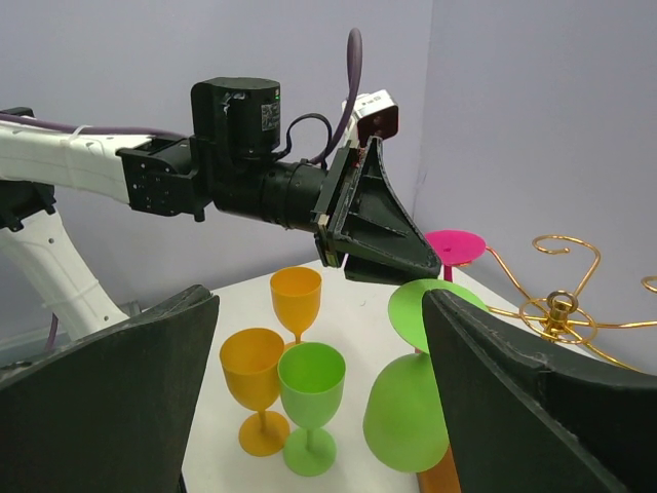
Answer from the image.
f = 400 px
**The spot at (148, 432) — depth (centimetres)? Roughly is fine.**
9

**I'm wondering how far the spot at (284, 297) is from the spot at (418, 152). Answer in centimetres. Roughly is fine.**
62

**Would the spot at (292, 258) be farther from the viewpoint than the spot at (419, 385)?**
yes

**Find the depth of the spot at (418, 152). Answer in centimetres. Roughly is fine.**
105

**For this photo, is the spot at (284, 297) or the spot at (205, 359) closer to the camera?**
spot at (205, 359)

